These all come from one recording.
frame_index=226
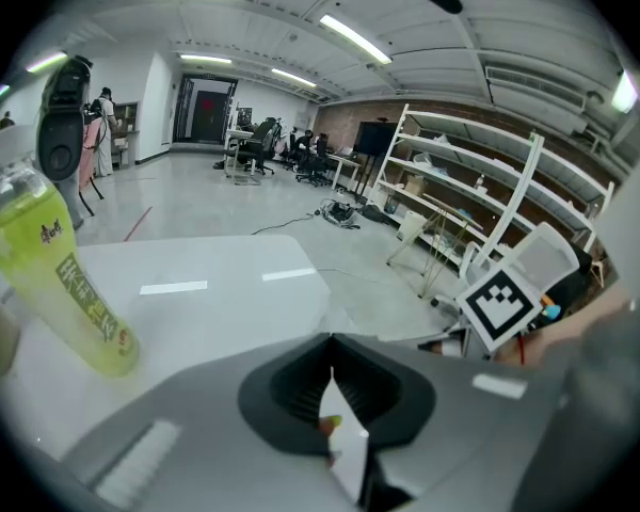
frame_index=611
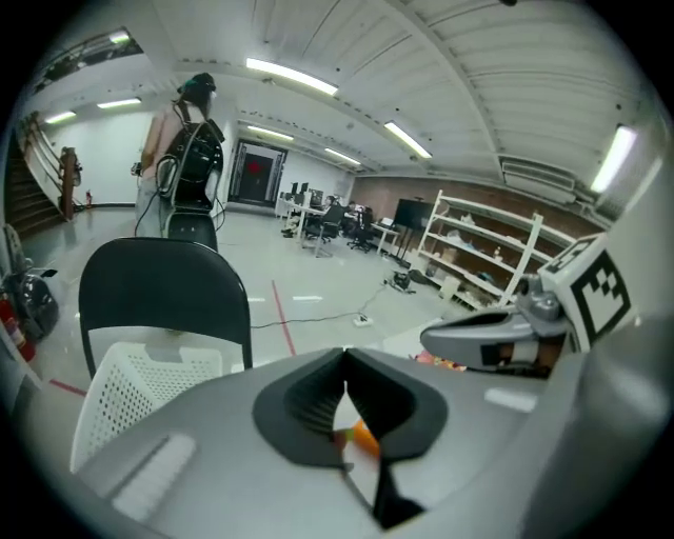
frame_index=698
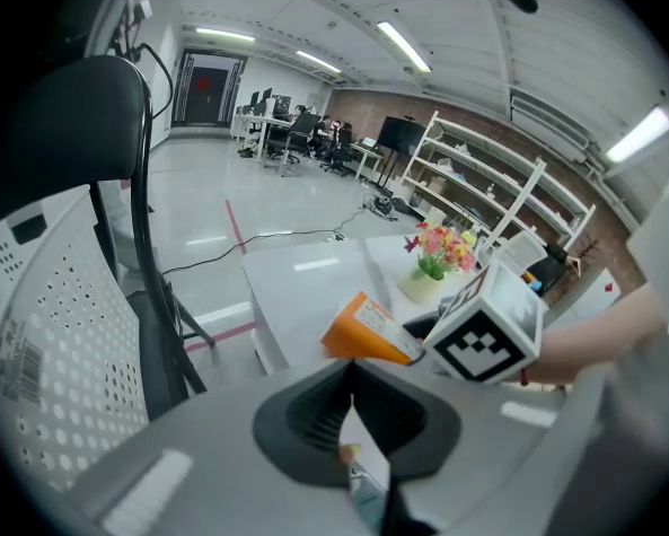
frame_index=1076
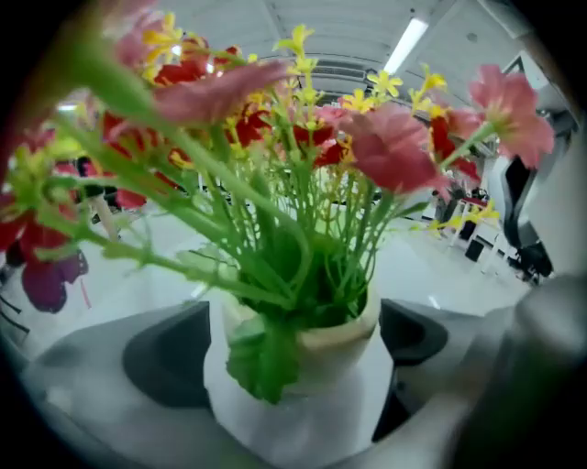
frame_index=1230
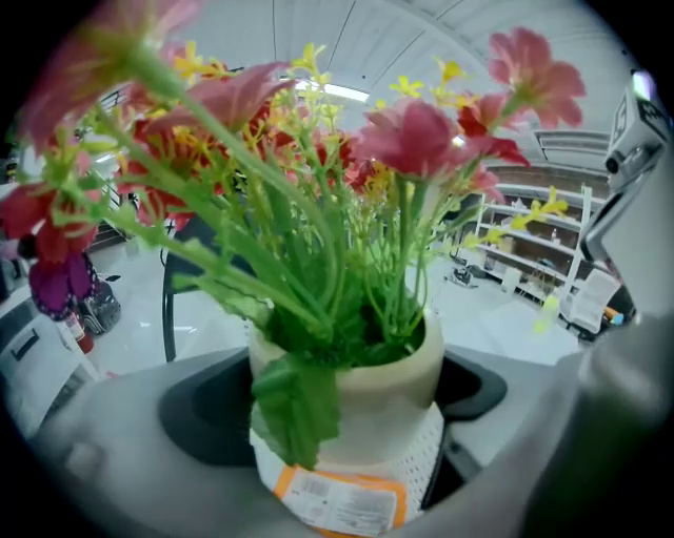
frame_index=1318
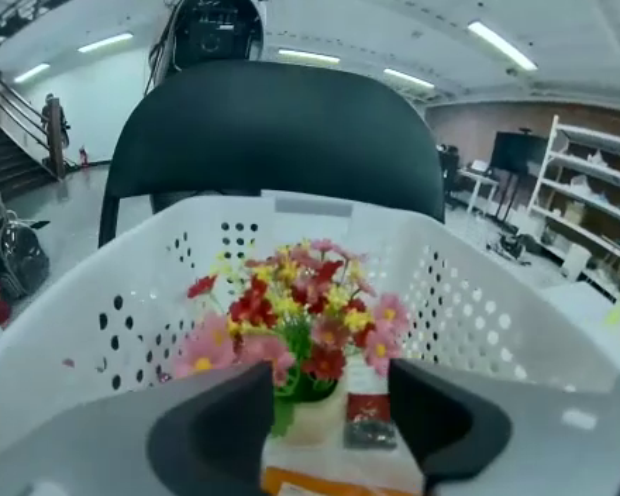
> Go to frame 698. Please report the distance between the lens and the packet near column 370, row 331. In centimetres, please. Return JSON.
{"result_cm": 20}
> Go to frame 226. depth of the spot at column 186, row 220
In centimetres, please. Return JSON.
{"result_cm": 105}
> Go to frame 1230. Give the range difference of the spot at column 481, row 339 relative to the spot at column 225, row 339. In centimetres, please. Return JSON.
{"result_cm": 15}
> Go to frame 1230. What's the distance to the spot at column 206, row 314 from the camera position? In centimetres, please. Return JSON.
{"result_cm": 95}
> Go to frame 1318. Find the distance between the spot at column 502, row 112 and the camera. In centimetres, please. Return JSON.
{"result_cm": 291}
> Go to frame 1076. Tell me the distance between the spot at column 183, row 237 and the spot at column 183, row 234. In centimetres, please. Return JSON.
{"result_cm": 8}
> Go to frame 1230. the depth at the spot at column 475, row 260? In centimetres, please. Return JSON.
{"result_cm": 284}
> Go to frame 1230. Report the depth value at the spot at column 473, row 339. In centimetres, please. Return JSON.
{"result_cm": 97}
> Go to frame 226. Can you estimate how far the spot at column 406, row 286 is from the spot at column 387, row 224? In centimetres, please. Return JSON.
{"result_cm": 152}
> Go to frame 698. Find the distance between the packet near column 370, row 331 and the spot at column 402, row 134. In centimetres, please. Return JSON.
{"result_cm": 424}
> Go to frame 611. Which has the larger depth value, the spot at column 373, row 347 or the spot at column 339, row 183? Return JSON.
{"result": "spot at column 339, row 183"}
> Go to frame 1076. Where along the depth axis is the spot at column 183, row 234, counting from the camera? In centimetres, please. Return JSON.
{"result_cm": 108}
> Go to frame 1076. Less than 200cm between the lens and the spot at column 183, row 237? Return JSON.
{"result": true}
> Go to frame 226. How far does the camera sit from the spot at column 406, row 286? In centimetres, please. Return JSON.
{"result_cm": 116}
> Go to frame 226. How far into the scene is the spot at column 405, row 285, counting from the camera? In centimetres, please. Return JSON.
{"result_cm": 116}
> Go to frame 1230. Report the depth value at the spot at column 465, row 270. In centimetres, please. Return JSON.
{"result_cm": 225}
